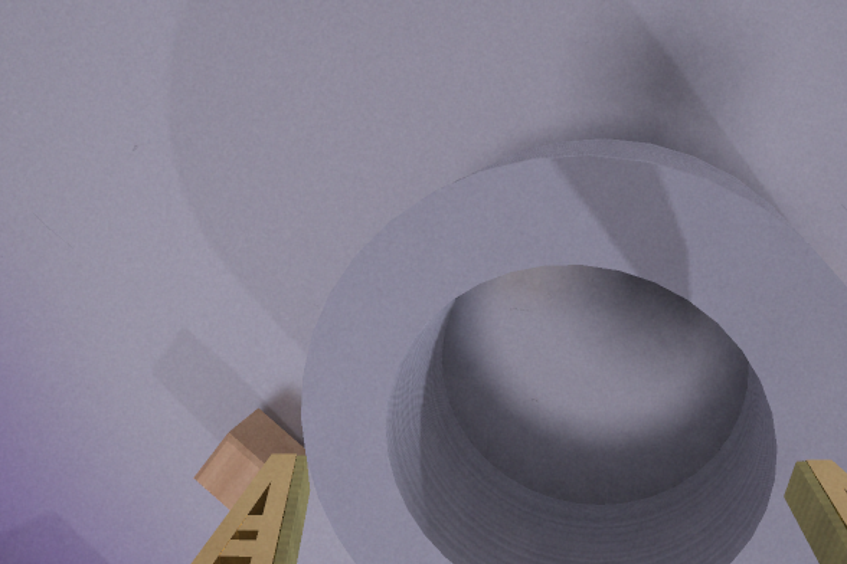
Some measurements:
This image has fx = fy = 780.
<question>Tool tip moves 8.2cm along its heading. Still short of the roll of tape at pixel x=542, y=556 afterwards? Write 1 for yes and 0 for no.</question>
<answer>0</answer>
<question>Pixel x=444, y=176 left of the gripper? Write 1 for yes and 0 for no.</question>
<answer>1</answer>
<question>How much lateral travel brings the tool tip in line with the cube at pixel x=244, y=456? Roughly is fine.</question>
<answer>7cm left</answer>
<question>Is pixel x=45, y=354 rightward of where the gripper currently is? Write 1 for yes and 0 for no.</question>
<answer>0</answer>
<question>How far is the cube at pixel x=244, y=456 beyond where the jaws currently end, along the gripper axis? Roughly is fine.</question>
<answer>approx. 7cm</answer>
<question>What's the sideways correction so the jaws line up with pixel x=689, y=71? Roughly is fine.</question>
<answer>4cm right</answer>
